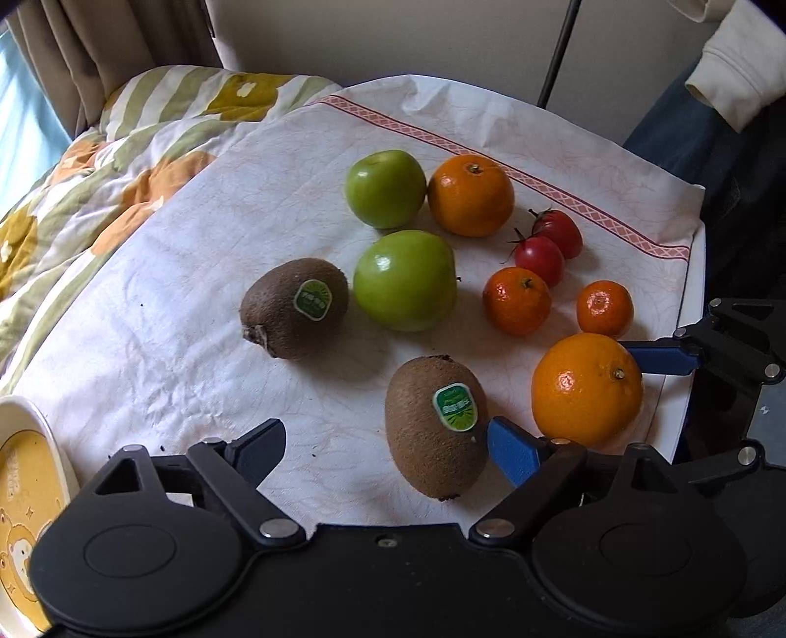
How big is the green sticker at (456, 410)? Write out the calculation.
Real span ~ 1.9 cm
Edge pixels: (446, 386), (466, 431)
Apparent span = sqrt((466 - 446)**2 + (431 - 386)**2) = 49 px
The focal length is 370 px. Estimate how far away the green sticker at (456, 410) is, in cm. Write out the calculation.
Distance from the camera = focal length * real span / apparent span = 370 * 1.9 / 49 = 14.3 cm
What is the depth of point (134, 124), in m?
0.691
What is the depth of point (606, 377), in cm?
14.1
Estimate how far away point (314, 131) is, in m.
0.308
